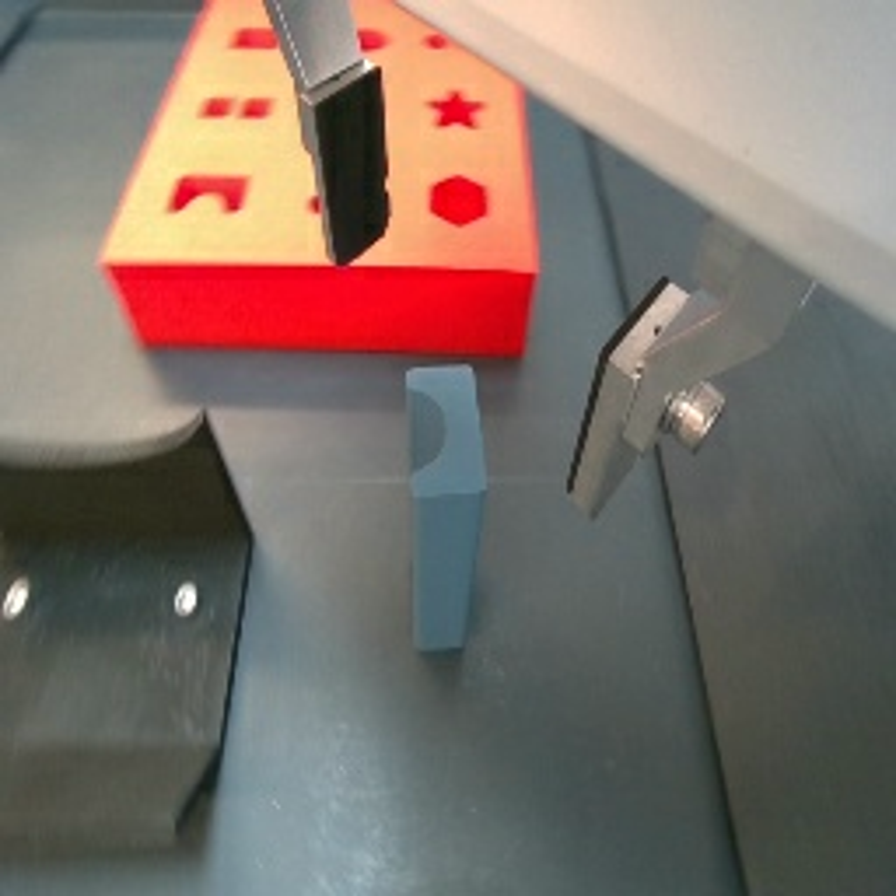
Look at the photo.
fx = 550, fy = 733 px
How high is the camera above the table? around 240mm
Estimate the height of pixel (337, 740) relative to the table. around 0mm
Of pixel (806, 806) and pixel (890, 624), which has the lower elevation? pixel (806, 806)
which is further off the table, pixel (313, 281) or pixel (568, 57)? pixel (568, 57)
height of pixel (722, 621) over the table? around 18mm
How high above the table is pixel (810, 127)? around 209mm
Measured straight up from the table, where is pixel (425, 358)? around 0mm
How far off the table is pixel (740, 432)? around 38mm
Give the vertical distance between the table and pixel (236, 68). around 50mm
